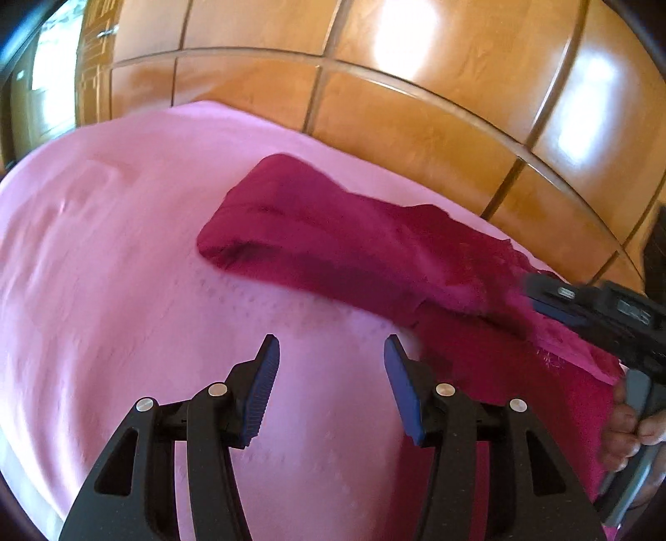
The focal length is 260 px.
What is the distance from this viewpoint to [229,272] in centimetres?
17.7

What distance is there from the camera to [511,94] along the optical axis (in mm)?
267

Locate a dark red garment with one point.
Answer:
(354,246)

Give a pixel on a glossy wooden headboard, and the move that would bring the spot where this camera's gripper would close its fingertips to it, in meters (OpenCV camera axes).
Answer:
(375, 96), offset (0.072, -0.349, 0.229)

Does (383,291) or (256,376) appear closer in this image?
(256,376)

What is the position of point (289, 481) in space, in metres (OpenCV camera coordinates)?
(-0.023, 0.106, 0.103)

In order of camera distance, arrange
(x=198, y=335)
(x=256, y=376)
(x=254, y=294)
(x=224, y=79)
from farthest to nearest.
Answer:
(x=224, y=79) → (x=254, y=294) → (x=198, y=335) → (x=256, y=376)

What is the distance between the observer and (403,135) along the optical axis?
39.6 cm

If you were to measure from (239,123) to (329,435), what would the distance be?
0.457 metres

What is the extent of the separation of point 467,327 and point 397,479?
127 mm

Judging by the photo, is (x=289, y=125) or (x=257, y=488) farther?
(x=289, y=125)

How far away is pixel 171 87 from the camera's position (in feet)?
1.374

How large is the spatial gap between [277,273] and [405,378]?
0.120m

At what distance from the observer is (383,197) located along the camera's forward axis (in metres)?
0.327

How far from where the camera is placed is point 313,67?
34.7 cm

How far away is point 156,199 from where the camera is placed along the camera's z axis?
8.19 inches

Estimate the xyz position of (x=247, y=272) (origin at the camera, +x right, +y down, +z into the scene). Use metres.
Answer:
(-0.062, -0.004, 0.178)

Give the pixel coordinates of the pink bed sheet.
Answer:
(104, 271)

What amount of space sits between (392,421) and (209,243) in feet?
0.567

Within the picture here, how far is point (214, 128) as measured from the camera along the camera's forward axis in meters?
0.336
